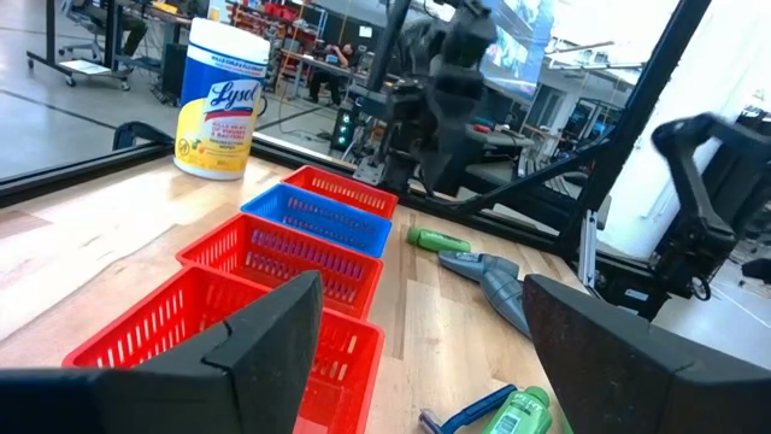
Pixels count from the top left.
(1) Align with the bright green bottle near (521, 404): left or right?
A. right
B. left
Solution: A
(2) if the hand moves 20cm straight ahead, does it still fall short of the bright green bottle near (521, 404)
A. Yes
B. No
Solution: B
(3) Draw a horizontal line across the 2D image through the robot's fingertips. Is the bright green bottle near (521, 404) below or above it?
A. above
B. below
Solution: B
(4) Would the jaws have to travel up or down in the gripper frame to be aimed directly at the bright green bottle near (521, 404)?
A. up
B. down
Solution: B
